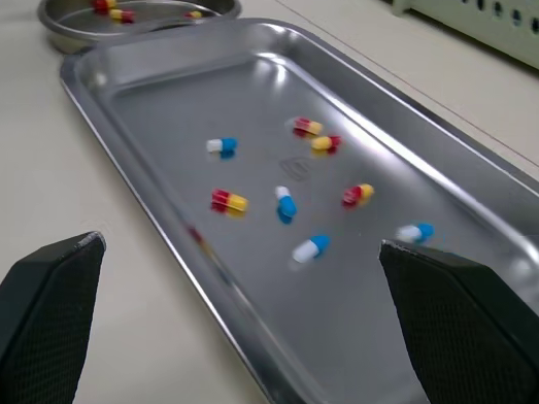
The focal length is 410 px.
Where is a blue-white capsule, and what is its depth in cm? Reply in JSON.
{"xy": [227, 144], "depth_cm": 25.6}
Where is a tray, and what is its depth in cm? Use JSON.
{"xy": [313, 330], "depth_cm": 17.5}
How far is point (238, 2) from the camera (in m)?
0.374
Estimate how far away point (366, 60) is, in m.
0.369
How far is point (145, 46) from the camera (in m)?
0.298
